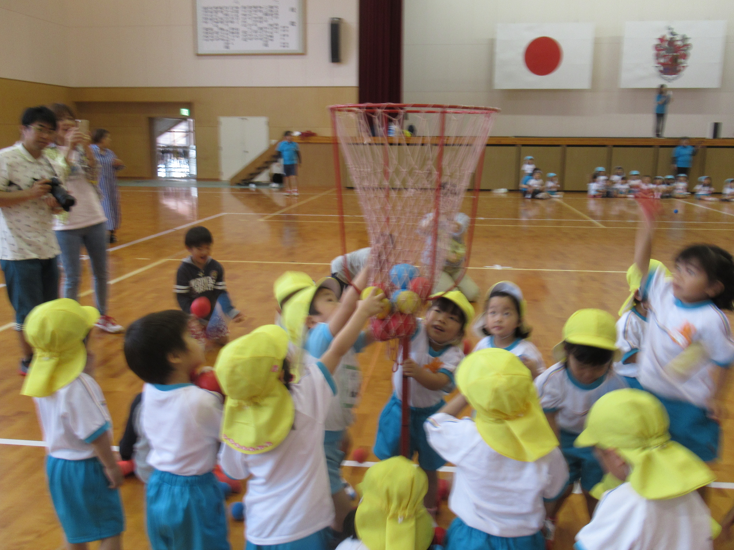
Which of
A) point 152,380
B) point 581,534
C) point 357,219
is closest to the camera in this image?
point 581,534

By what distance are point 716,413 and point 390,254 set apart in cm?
130

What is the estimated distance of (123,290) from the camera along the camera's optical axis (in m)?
6.21

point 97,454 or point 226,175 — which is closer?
point 97,454

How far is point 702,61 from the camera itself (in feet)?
57.9

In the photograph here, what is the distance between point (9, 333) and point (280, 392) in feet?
14.1

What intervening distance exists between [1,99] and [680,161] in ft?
57.4

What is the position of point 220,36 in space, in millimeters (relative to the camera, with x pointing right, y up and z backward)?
(-4216, 6875, -17840)

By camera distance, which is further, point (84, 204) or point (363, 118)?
point (84, 204)

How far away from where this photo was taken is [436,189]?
7.40 ft

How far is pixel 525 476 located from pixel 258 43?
704 inches

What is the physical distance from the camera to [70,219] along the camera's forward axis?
14.9 feet

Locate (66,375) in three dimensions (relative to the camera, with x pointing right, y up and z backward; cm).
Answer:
(-99, -33, -205)

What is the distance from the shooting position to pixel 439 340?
8.58 ft

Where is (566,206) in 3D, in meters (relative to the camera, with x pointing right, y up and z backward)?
(4.58, 1.57, -14.14)

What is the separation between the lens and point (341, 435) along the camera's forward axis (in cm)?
238

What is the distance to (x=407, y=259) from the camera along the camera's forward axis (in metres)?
2.44

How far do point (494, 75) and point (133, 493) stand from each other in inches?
699

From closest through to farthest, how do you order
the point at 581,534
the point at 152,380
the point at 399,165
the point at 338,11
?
the point at 581,534 → the point at 152,380 → the point at 399,165 → the point at 338,11

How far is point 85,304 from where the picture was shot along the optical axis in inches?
223

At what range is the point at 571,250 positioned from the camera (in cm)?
864

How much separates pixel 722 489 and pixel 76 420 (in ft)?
9.23

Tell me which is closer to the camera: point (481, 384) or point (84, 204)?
point (481, 384)
